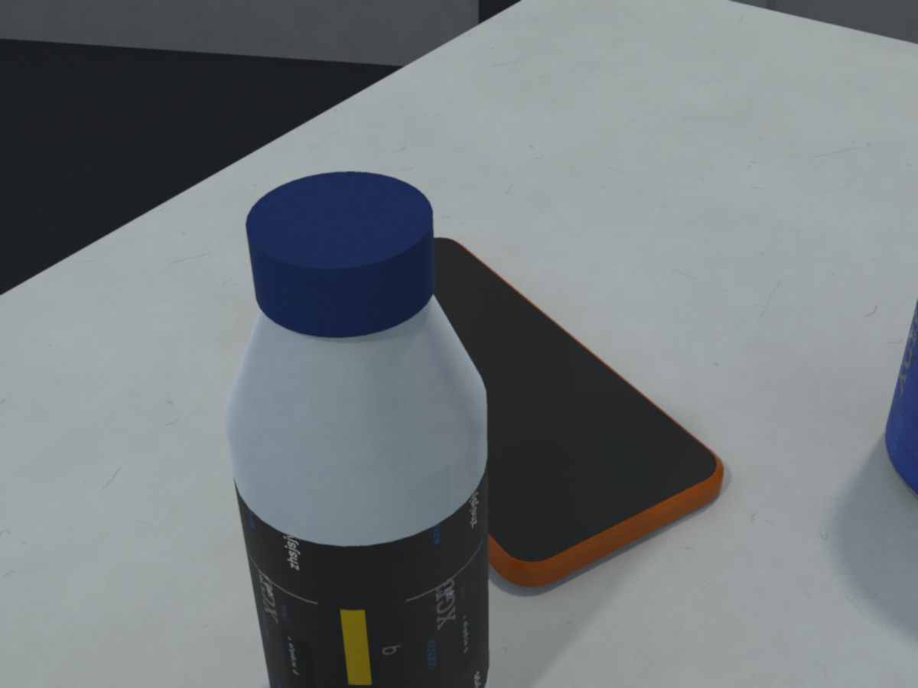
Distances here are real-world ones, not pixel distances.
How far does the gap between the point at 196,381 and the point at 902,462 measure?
0.199 m

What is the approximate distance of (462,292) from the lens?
388 mm

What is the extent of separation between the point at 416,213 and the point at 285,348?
0.100 ft

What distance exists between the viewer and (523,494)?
1.034 feet

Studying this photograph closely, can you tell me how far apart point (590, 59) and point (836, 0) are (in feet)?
7.005

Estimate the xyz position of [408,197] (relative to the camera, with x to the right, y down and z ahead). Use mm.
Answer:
(-8, -24, 204)

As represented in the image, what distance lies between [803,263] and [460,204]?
12.1 centimetres

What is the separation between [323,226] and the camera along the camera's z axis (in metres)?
0.197

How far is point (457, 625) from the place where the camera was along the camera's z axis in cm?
23.5

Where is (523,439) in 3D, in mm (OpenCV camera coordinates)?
(17, 26, 332)

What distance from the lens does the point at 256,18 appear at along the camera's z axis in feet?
9.059

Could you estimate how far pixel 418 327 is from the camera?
203 mm

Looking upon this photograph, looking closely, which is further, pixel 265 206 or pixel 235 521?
pixel 235 521

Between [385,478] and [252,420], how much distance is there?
0.025m

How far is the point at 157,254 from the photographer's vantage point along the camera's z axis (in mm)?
424

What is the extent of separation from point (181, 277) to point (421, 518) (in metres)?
0.224

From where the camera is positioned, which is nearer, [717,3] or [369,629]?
[369,629]

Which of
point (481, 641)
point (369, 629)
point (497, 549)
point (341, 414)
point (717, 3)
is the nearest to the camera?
point (341, 414)

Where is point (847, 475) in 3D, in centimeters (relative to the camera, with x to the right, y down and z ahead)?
(10.3, 3.5, 33.1)

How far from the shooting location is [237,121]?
255.9 cm

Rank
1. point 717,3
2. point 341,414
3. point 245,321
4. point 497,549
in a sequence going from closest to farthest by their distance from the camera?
point 341,414 → point 497,549 → point 245,321 → point 717,3

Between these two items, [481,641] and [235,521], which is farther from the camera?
[235,521]

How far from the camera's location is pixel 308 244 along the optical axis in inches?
7.59
